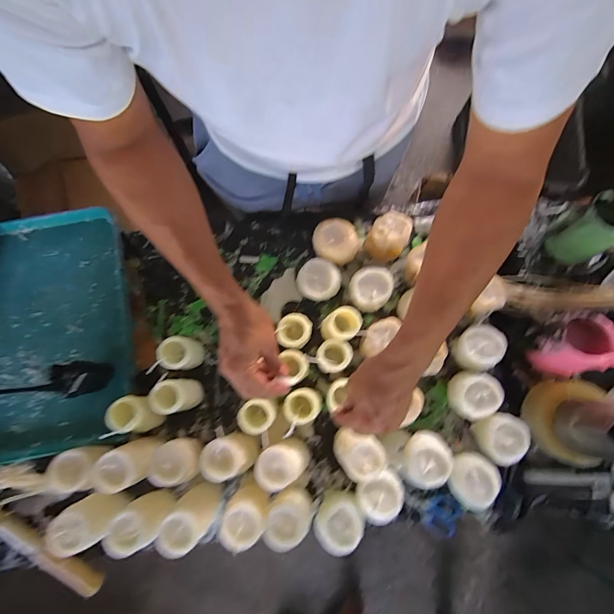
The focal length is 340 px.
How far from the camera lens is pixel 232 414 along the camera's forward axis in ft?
2.098

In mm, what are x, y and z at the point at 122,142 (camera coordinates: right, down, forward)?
(-202, -180, 373)

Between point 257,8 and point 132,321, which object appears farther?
point 132,321

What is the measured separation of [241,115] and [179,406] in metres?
0.426

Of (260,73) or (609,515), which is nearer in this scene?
(260,73)

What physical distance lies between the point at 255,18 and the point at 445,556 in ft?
5.289

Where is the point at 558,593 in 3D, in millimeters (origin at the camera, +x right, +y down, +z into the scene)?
(931, 1061, 1263)

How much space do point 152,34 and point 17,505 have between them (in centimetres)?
76.2

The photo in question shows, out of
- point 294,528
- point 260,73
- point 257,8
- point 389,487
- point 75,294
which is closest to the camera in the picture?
point 257,8

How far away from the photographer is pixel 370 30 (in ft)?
0.763

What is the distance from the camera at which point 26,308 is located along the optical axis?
0.643 metres

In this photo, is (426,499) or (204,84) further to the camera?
(426,499)

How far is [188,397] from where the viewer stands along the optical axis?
0.565m

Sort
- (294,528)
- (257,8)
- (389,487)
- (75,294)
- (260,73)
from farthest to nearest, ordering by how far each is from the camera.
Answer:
(75,294)
(389,487)
(294,528)
(260,73)
(257,8)

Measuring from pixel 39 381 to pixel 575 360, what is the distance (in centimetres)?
94.4

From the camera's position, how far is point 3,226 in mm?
664

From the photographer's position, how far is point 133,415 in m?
0.527

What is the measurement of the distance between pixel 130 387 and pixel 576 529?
5.331ft

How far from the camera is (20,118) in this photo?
932 millimetres

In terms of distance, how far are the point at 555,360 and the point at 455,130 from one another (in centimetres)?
138.3

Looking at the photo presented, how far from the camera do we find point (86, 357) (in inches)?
25.08

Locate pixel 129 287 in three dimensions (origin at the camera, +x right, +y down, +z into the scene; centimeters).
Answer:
(-34.4, -3.8, 66.1)

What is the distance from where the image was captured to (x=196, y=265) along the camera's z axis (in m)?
0.422
